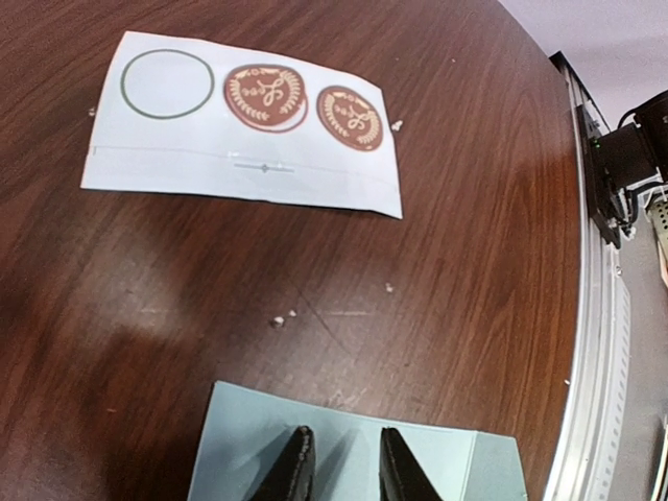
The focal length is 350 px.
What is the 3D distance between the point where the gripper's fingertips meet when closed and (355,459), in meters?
0.015

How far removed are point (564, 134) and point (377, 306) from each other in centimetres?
30.3

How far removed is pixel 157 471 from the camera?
7.3 centimetres

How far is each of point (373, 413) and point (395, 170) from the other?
9.5 centimetres

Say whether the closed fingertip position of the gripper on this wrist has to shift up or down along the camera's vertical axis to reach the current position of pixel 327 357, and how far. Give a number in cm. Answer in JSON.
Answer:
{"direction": "up", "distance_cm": 2.3}

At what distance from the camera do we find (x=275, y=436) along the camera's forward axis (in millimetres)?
92

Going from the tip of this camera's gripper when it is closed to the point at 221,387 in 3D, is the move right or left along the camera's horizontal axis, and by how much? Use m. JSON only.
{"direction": "left", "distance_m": 0.035}

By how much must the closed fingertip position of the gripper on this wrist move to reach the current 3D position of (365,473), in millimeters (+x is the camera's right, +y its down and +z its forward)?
(6, 18, 9)

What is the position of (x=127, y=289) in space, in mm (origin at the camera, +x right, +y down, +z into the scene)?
(-58, 8, 82)

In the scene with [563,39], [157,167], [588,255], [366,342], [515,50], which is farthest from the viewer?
[563,39]

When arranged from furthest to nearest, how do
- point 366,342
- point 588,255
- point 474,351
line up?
point 588,255
point 474,351
point 366,342

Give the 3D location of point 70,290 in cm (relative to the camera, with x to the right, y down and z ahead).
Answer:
(-7.2, 0.8, 7.4)

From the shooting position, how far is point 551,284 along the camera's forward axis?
7.62 inches

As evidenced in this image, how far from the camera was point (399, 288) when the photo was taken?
5.08 inches

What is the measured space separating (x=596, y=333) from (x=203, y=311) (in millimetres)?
270

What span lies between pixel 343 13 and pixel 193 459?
0.208 metres

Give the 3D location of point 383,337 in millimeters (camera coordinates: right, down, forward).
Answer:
(14, 27, 120)

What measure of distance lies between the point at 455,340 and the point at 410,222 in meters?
0.052

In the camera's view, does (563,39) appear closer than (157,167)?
No

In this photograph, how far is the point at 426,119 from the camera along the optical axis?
0.165 m

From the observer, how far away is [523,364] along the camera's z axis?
0.526ft

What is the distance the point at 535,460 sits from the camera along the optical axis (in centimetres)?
15.2

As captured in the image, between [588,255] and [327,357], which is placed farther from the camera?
[588,255]

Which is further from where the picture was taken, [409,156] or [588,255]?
[588,255]

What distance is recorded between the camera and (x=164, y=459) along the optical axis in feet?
0.247

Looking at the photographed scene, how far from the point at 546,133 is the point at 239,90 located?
0.863 feet

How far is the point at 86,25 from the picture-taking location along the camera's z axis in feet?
0.284
